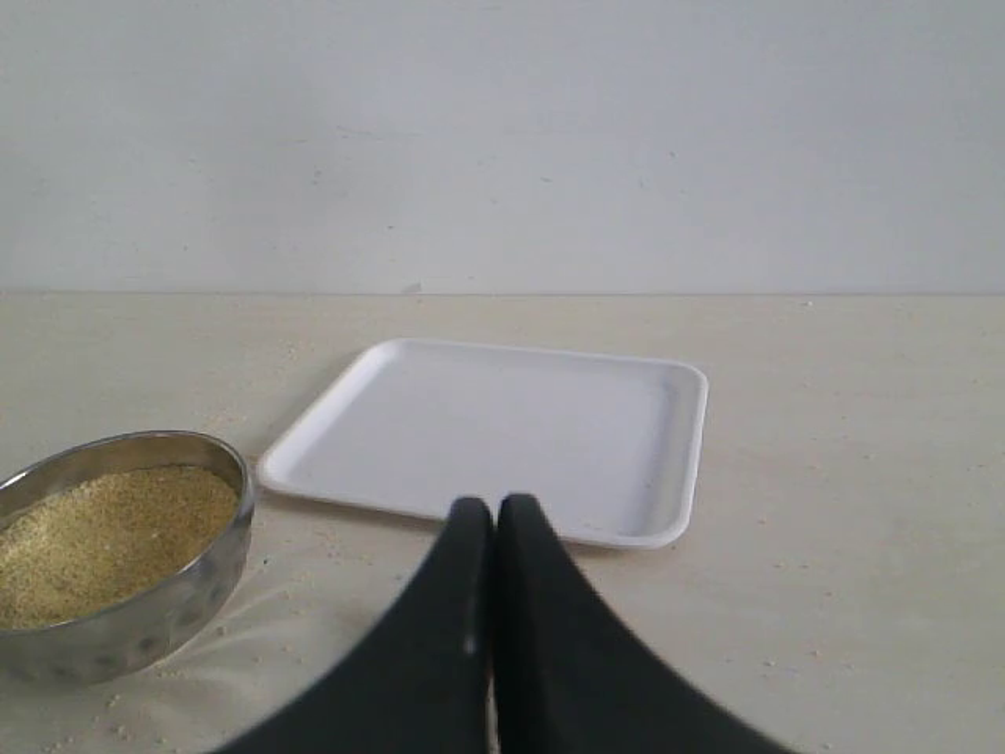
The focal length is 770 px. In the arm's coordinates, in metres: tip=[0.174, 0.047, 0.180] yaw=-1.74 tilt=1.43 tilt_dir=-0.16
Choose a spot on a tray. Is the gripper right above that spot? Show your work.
Tray: at (503, 423)
Spot straight below the gripper: below the picture
Gap right in the picture ≈ -0.013 m
Gap up in the picture ≈ 0.339 m
Picture right, in the arm's axes = (cos(yaw), sin(yaw)) = (cos(-1.74), sin(-1.74)) = (-0.168, -0.986)
Picture up, in the arm's axes = (-sin(yaw), cos(yaw)) = (0.986, -0.168)
Move = gap right × picture right + gap up × picture up = -0.013 × (-0.168, -0.986) + 0.339 × (0.986, -0.168) = (0.336, -0.044) m
Goal = tip + move = (0.174, 0.047) + (0.336, -0.044) = (0.510, 0.003) m
Length of the move = √(0.336² + (-0.044)²) = 0.339 m
Lined up (within 0.02 m)? 0.339 ≥ 0.02, so no
